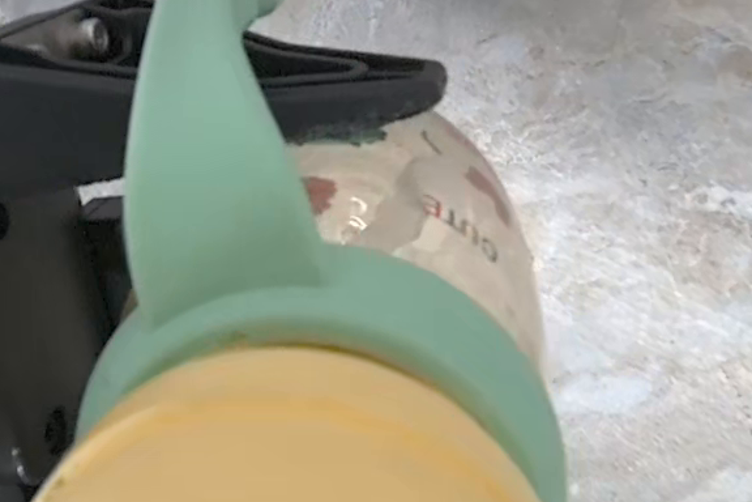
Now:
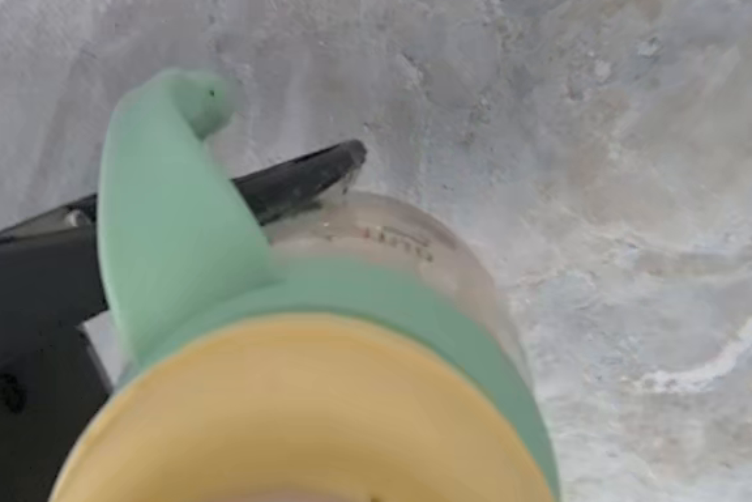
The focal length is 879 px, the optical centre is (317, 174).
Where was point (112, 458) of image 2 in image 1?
moved
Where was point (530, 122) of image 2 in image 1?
out of view
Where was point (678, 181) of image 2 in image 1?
out of view
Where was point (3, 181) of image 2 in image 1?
out of view
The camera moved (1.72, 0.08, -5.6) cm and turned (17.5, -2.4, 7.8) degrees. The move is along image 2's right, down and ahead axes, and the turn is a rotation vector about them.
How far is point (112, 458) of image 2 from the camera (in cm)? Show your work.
Match in image 1: it moved, so can't triangulate
Depth by eye ≈ 8.2 cm
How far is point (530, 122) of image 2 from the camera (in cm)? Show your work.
Match in image 1: out of view, so can't triangulate
Depth by eye ≈ 32.1 cm
